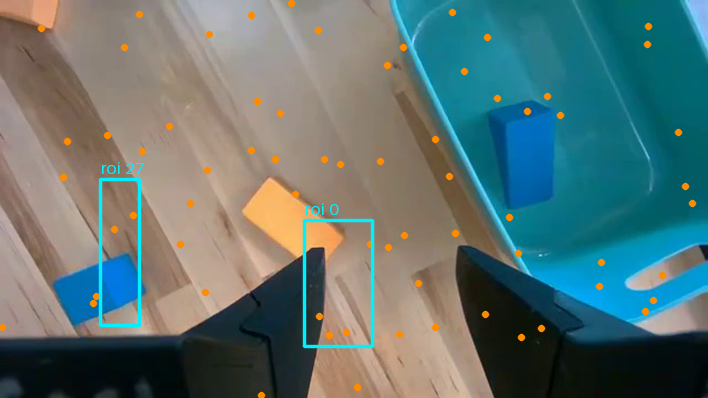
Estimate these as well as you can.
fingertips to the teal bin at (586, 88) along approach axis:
148 millimeters
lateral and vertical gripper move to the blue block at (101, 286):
left: 166 millimeters, down: 68 millimeters
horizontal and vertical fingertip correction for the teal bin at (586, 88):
right: 138 millimeters, up: 42 millimeters
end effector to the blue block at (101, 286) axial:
86 millimeters
